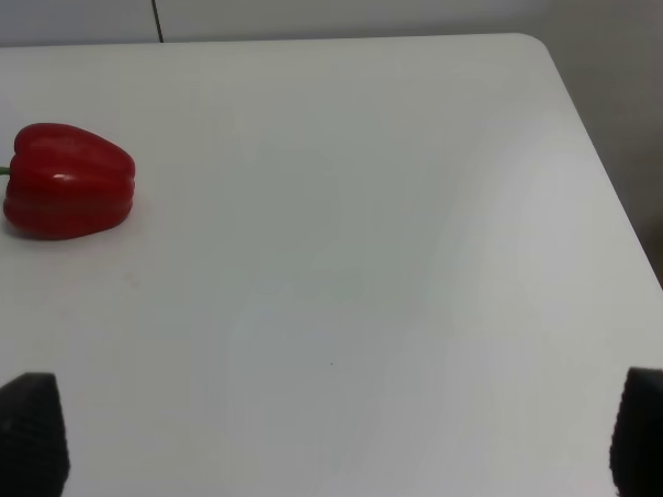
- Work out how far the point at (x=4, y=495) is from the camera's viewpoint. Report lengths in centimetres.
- Around 9.6 cm
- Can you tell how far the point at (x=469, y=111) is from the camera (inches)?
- Around 23.6 in
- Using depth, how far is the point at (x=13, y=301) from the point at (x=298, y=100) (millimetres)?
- Around 299 mm
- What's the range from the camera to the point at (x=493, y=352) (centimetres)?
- Around 43.4 cm
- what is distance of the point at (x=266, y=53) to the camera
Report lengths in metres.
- Around 0.664 m
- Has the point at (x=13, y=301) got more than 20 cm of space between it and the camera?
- Yes
